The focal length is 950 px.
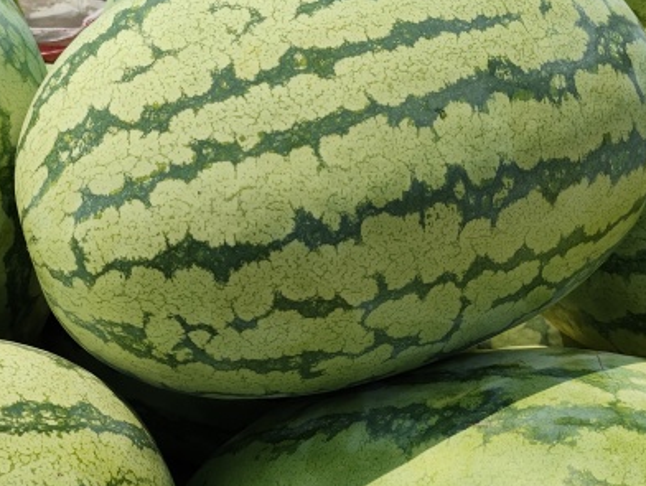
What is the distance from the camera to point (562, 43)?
129 cm

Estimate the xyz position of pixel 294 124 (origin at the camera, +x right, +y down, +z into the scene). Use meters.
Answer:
(-0.04, -0.15, 1.19)

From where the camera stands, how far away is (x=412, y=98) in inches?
47.6

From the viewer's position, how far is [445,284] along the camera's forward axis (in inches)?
49.7

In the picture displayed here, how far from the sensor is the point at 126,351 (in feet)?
4.30

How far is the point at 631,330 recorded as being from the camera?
1.66 m

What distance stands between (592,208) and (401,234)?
31 centimetres

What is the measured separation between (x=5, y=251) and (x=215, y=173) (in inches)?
19.1

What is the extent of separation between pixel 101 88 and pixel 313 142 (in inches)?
12.3

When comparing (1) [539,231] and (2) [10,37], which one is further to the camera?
(2) [10,37]

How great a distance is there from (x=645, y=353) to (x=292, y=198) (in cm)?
80

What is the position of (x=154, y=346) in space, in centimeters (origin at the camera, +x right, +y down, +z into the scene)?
(-23, 14, 128)

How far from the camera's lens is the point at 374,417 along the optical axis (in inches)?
54.7

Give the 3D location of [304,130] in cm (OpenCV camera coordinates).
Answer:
(-2, -14, 119)

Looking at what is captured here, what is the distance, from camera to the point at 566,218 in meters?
1.30

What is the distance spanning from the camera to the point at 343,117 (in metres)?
1.19

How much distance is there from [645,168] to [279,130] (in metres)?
0.57

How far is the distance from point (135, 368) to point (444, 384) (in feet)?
1.46

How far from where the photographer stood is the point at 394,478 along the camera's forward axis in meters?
1.30

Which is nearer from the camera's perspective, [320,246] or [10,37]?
[320,246]
